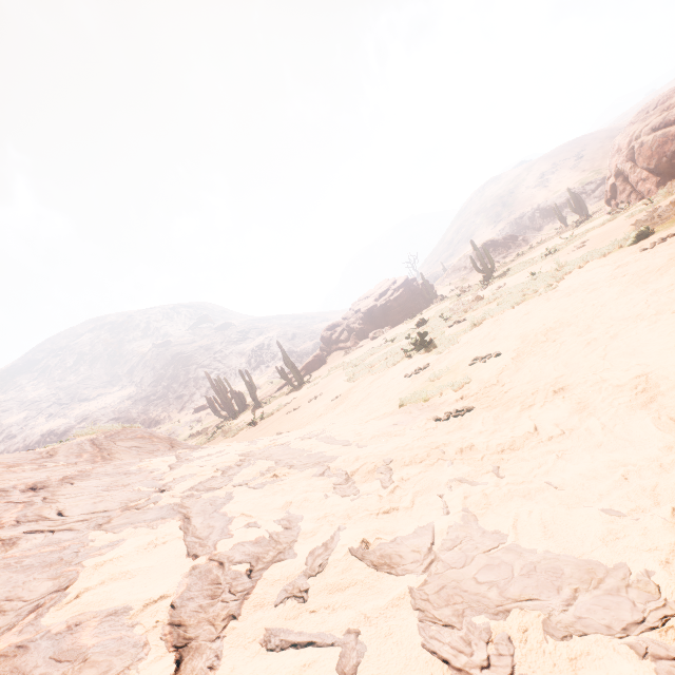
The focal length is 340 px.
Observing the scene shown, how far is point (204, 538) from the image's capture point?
1.75m

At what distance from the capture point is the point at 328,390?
1384 cm

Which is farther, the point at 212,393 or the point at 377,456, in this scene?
the point at 212,393

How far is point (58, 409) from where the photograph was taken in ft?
231

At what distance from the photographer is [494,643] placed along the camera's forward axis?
0.91 meters

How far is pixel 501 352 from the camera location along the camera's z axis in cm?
601

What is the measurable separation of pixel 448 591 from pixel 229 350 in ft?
246

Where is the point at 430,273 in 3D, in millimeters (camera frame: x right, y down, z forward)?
(19688, -13459, 71188)

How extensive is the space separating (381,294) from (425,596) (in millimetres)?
35537

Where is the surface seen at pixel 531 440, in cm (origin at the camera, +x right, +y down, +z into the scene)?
(147, 78, 257)

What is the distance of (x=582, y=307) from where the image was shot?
593 centimetres

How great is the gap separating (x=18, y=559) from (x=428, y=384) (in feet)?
19.5

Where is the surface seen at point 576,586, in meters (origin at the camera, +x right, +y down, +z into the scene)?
(0.77, 0.81, 1.09)

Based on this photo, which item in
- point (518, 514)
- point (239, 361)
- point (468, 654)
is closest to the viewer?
point (468, 654)

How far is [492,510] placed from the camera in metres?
1.73

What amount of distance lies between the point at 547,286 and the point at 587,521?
9.64m

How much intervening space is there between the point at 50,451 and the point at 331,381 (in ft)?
40.3

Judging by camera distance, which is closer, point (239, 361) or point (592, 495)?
point (592, 495)

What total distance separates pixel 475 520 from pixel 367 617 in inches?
31.4

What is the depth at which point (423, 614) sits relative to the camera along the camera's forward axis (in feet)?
3.51

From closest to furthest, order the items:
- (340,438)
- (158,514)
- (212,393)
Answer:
(158,514)
(340,438)
(212,393)

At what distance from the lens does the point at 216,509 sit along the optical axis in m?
2.13

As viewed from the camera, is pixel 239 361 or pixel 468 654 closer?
pixel 468 654
